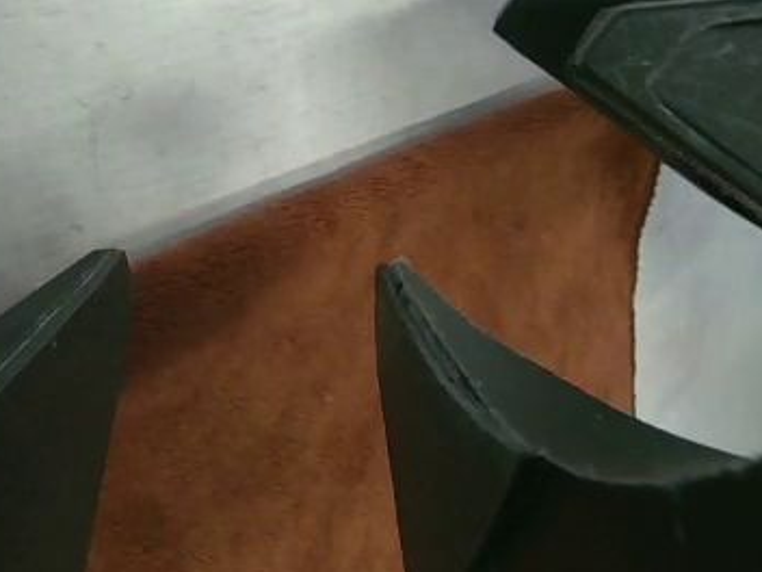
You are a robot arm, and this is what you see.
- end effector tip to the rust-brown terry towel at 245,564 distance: 0.084 meters.
